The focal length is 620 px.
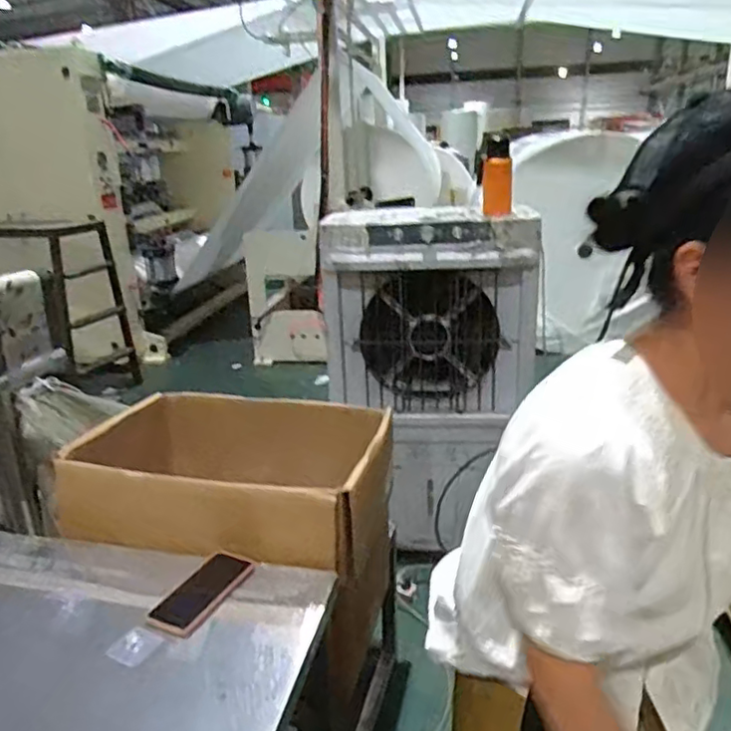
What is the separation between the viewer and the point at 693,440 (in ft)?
1.91

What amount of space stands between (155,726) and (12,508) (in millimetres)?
1213

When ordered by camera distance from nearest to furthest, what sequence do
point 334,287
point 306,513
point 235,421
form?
point 306,513
point 235,421
point 334,287

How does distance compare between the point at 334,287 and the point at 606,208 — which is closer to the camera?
the point at 606,208

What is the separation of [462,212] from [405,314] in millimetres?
379

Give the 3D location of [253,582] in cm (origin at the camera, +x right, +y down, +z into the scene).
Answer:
(-17.0, 32.9, 93.7)

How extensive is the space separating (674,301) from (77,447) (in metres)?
1.05

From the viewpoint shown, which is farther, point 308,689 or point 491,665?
point 308,689

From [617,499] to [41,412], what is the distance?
1.54 meters

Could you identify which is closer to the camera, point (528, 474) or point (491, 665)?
point (528, 474)

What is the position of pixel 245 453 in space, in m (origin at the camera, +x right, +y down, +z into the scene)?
(-0.269, 0.197, 1.382)

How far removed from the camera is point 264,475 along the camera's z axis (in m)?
1.41

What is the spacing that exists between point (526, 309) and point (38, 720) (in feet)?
4.98

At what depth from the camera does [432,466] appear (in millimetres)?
1988

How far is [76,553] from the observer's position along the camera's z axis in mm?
1029

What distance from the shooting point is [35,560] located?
3.339ft

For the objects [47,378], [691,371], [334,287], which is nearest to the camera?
[691,371]

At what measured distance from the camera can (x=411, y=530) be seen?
6.558ft

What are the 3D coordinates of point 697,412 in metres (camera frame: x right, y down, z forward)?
(0.322, 0.046, 0.598)

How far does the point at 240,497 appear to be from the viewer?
0.98 metres

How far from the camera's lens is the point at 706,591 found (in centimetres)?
61.2

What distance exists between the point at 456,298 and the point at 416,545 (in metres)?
0.81

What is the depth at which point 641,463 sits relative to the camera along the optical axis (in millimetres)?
546
